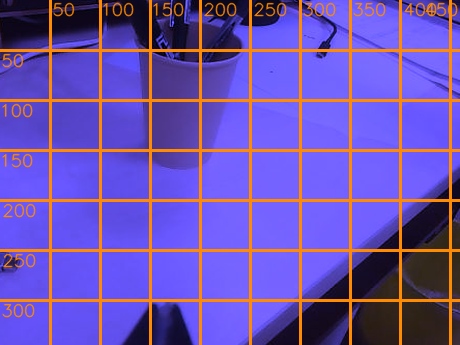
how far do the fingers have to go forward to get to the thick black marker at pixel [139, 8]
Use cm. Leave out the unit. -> 22.8
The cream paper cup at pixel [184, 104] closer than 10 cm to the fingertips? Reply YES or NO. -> NO.
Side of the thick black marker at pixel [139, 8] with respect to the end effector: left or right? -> left
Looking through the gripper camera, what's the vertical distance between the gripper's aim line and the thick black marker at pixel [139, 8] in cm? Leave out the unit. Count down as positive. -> -0.5
